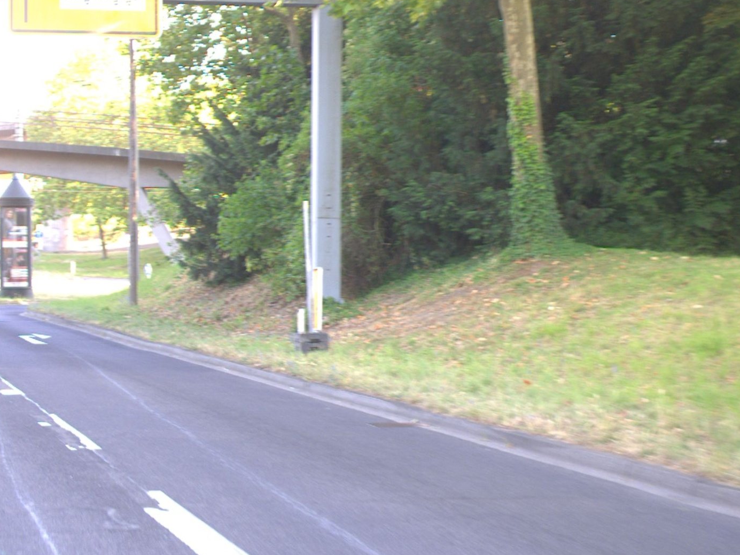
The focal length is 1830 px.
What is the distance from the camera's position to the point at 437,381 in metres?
20.1

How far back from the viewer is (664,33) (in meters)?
32.4

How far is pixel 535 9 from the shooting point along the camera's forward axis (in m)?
28.8

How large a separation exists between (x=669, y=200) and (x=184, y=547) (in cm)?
2190

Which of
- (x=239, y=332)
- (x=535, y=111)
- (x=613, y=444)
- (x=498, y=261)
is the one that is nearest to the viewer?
(x=613, y=444)

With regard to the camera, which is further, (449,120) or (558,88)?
(449,120)

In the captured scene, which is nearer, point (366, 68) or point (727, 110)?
point (727, 110)

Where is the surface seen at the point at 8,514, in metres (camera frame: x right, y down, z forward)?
(-2.18, 1.42, 11.01)

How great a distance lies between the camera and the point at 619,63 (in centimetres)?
3169

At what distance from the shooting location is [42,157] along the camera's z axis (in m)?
70.7

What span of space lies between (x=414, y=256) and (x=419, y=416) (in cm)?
1697

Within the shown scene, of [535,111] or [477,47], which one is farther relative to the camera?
[477,47]

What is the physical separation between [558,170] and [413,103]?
5.62 metres

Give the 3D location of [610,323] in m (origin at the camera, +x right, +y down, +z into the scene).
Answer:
(2.95, 0.56, 22.49)

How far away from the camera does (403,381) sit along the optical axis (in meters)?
20.7

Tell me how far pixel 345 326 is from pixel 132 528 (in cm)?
2003

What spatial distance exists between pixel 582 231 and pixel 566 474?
1736 cm

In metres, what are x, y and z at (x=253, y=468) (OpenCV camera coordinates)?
(-0.86, 1.41, 13.56)

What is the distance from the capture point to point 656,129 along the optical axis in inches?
1195

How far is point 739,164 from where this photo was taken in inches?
1233

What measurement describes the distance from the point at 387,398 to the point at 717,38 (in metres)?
15.2

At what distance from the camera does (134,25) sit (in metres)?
29.9

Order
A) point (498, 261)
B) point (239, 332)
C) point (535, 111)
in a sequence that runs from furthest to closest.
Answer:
1. point (239, 332)
2. point (498, 261)
3. point (535, 111)
